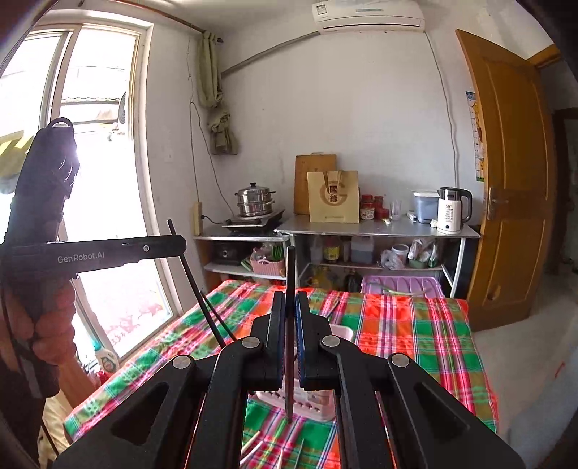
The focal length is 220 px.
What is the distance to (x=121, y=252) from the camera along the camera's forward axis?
0.363 ft

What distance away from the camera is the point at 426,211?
116.5 cm

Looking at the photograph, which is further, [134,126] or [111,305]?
[111,305]

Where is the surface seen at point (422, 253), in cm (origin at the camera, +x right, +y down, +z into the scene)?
(91.3, 7.6, 130.6)

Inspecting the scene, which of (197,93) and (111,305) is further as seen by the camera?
(111,305)

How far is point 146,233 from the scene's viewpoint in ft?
4.062

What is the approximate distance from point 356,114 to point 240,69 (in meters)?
1.069

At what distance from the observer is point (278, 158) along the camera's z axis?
5.315 feet

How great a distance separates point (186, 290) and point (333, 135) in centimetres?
152.9

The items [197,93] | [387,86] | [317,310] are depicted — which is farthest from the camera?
[197,93]

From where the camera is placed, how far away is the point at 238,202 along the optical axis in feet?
4.961

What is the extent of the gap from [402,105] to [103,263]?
1.696 m

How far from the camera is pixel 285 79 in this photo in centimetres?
138.5

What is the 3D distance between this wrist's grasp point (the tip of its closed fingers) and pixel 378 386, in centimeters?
7.7

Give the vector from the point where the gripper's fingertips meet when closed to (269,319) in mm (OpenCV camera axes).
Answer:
(-9, -2, -34)

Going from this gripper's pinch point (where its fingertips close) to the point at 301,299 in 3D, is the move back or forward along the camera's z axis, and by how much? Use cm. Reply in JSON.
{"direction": "back", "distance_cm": 2.1}

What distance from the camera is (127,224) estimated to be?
56.47 inches

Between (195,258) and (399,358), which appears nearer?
(399,358)

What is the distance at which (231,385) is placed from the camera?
2.20 inches

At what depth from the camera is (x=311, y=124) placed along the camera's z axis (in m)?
1.454

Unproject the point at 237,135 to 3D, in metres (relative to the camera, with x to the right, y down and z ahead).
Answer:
(-0.411, -0.882, 1.657)

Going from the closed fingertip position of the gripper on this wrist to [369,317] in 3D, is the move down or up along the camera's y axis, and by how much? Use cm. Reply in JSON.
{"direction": "down", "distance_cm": 15.3}

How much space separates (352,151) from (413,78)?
2.508 feet

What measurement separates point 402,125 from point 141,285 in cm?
286.1

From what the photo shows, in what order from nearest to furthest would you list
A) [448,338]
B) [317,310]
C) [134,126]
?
[448,338] < [317,310] < [134,126]

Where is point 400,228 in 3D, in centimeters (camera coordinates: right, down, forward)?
(63.3, -7.5, 113.1)

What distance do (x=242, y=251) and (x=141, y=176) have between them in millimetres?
886
